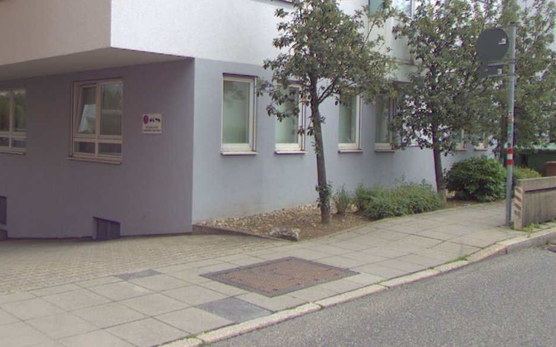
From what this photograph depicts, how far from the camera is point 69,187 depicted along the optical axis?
12.5 meters

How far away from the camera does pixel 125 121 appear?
436 inches

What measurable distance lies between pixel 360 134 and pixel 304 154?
7.25 ft

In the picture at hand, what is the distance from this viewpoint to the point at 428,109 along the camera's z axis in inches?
547

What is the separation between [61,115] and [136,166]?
2883mm

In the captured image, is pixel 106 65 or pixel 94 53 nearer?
pixel 94 53

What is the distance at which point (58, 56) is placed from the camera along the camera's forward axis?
976 cm

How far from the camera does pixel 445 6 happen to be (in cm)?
1396

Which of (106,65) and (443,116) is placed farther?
(443,116)

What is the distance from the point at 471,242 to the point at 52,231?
28.4 feet

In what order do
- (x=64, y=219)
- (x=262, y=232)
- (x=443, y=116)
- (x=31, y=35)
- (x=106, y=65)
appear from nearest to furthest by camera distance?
(x=262, y=232)
(x=31, y=35)
(x=106, y=65)
(x=64, y=219)
(x=443, y=116)

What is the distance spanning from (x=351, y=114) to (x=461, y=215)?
380 cm

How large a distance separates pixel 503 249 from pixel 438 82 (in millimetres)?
5023

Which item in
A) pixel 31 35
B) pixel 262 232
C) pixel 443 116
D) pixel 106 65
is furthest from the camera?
pixel 443 116

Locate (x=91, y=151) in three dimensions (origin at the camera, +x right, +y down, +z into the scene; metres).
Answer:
(-4.10, -0.46, 12.61)

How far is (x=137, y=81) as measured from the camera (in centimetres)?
1084

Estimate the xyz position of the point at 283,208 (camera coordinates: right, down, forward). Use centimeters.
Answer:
(6, 63, 1174)

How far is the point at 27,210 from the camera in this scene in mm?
13691

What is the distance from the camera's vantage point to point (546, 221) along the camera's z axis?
11.2 metres

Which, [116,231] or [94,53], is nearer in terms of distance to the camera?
[94,53]

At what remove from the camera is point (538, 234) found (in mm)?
10231

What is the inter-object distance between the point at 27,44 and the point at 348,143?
7.22 metres

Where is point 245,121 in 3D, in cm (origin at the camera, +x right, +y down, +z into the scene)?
(-64, -96, 1148)
